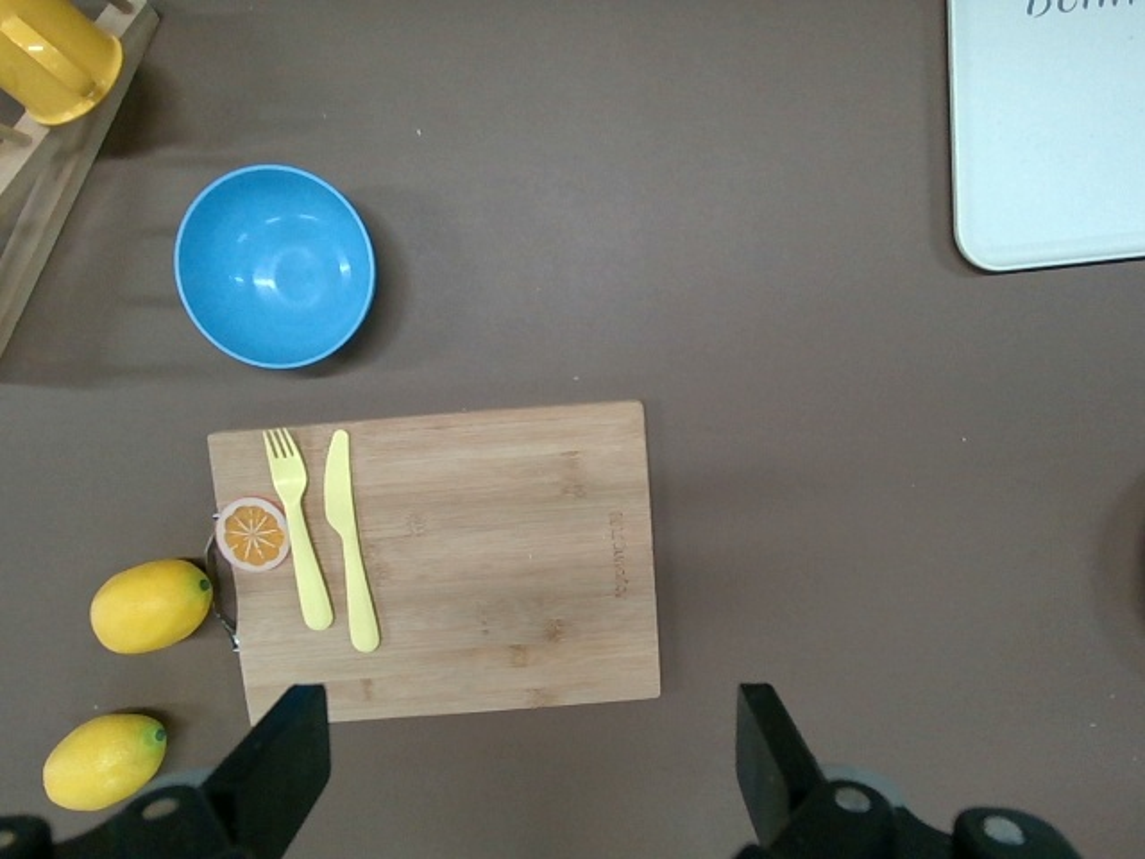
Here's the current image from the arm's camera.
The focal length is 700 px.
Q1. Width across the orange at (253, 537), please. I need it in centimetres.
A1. 5.5

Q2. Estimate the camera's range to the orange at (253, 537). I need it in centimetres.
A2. 52.7

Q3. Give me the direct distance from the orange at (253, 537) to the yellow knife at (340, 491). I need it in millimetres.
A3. 77

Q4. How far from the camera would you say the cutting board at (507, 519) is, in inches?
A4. 20.9

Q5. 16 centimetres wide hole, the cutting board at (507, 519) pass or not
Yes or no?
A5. No

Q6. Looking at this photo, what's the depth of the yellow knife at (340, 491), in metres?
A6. 0.524

